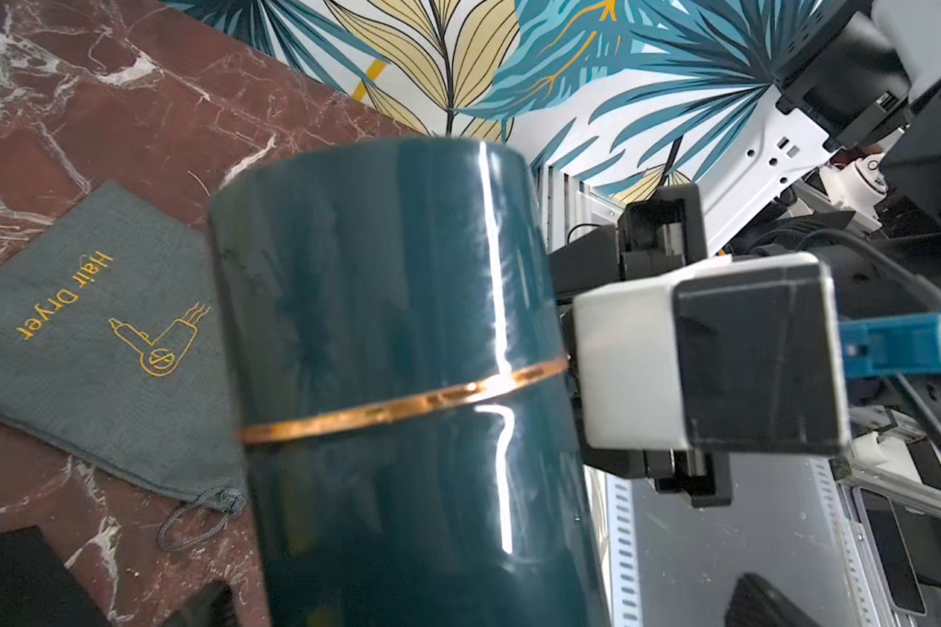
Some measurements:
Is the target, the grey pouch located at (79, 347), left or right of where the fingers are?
left
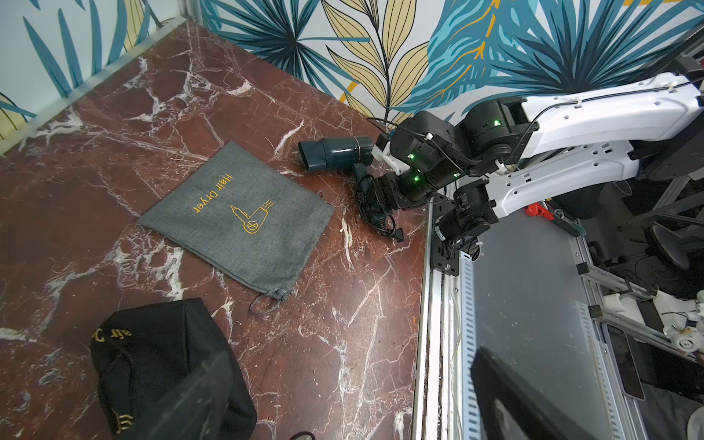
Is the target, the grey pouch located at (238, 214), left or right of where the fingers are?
left
